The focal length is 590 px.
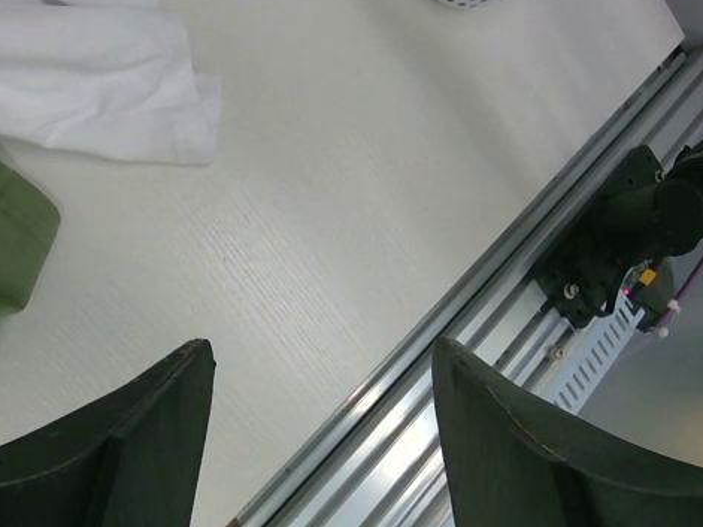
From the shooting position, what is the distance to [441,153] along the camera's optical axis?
1.536ft

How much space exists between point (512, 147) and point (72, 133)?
0.350 m

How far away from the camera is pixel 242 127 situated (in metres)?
0.388

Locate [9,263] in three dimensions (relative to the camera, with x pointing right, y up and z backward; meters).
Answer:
(-0.178, 0.000, -0.291)

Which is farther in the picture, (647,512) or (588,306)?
(588,306)

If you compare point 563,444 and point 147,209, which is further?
point 147,209

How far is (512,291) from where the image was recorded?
1.593 feet

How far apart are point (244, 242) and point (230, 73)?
4.50 inches

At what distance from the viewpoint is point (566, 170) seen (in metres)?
0.537

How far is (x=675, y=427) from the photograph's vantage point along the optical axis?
1.810 ft

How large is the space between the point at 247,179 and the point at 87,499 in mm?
327

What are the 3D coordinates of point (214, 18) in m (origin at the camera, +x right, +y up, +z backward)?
(-0.092, 0.164, -0.388)

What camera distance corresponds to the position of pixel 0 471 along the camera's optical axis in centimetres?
6.5

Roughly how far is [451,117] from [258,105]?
165 millimetres

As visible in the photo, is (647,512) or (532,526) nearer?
(647,512)

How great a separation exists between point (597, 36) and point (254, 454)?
50.5cm

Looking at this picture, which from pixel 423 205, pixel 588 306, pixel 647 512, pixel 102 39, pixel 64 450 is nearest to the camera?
pixel 647 512

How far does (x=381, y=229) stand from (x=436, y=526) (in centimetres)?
21.8

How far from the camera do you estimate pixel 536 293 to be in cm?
49.7

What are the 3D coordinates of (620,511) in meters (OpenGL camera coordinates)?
(0.025, -0.023, -0.056)

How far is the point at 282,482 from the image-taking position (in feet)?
1.216

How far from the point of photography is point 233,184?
38.0 cm

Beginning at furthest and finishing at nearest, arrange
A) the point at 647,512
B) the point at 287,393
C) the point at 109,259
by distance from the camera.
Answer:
the point at 287,393 → the point at 109,259 → the point at 647,512
